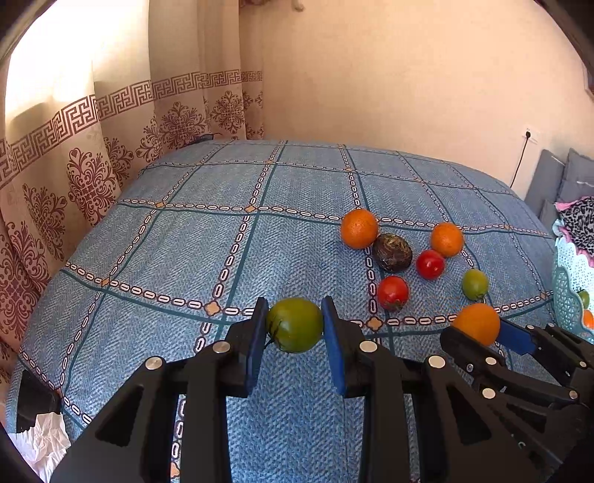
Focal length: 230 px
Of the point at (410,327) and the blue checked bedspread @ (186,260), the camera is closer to the point at (410,327).
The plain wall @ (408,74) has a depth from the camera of 28.5 inches.
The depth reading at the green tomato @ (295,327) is 4.1 inches.
